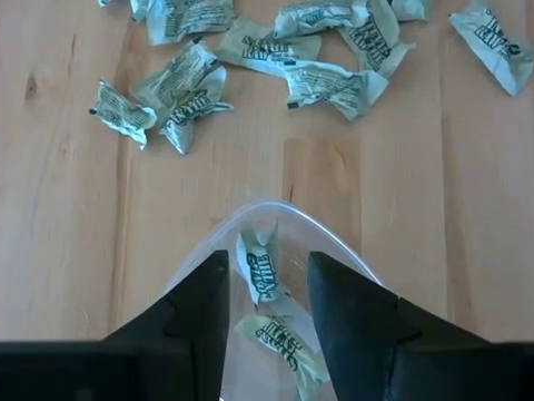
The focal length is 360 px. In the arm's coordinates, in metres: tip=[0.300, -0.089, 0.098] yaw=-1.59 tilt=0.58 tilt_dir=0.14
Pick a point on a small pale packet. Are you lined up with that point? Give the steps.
Small pale packet: at (308, 17)
Spot straight below the gripper: (273, 274)
Error right in the image ≈ 0.024 m
Error up in the image ≈ 0.144 m
Image right, in the arm's axes = (cos(yaw), sin(yaw)) = (cos(-1.59), sin(-1.59)) = (-0.019, -1.000)
Image up, in the arm's axes = (-sin(yaw), cos(yaw)) = (1.000, -0.019)
Move = error right × image right + error up × image up = 0.024 × (-0.019, -1.000) + 0.144 × (1.000, -0.019) = (0.144, -0.027) m
New position = tip + move = (0.300, -0.089) + (0.144, -0.027) = (0.444, -0.116) m
Distance to move = √(0.144² + (-0.027)²) = 0.147 m
Lined up (within 0.02 m)? 0.147 ≥ 0.02, so no
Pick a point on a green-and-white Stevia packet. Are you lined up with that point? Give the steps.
Green-and-white Stevia packet: at (249, 50)
Spot straight below the gripper: (273, 274)
Error right in the image ≈ -0.011 m
Error up in the image ≈ 0.131 m
Image right, in the arm's axes = (cos(yaw), sin(yaw)) = (cos(-1.59), sin(-1.59)) = (-0.019, -1.000)
Image up, in the arm's axes = (-sin(yaw), cos(yaw)) = (1.000, -0.019)
Move = error right × image right + error up × image up = -0.011 × (-0.019, -1.000) + 0.131 × (1.000, -0.019) = (0.131, 0.009) m
New position = tip + move = (0.300, -0.089) + (0.131, 0.009) = (0.431, -0.080) m
Distance to move = √(0.131² + 0.009²) = 0.131 m
Lined up (within 0.02 m)? 0.131 ≥ 0.02, so no
